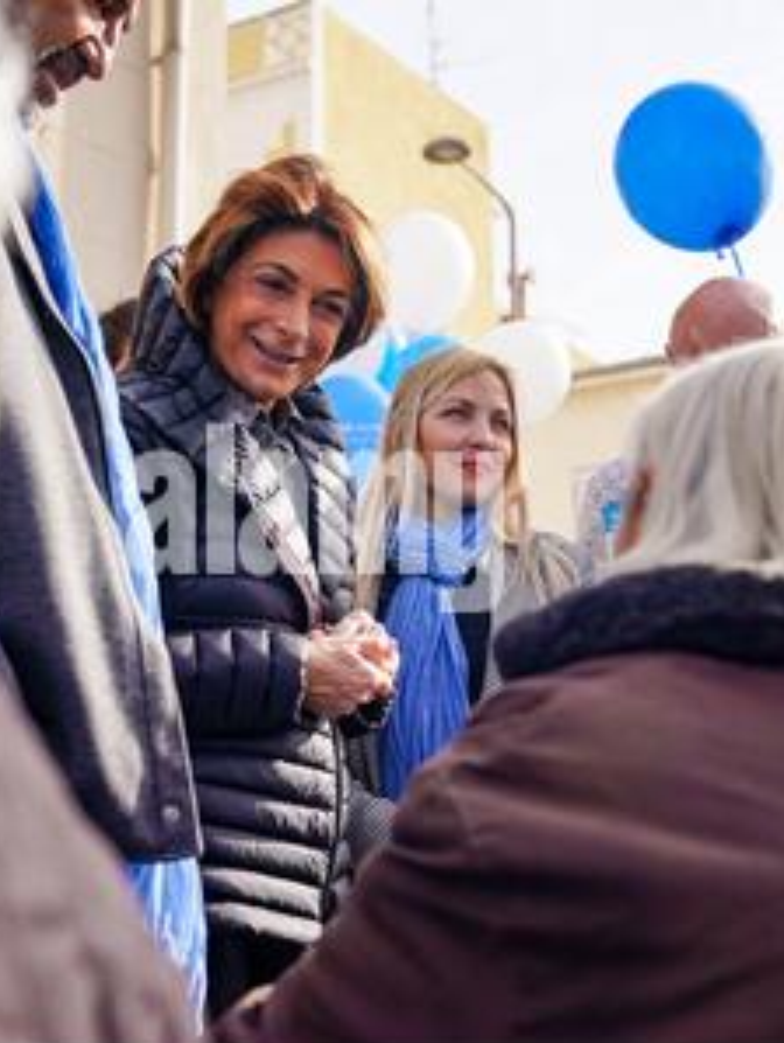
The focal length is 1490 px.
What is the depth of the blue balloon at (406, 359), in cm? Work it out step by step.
Edge pixels: (383, 391), (453, 338)
Real size: about 37.8 cm
Size in pixels = sqrt((453 - 383)^2 + (391 - 338)^2) = 88 px
Depth = focal length * real size / size in pixels = 1490 * 37.8 / 88 = 640.0 cm
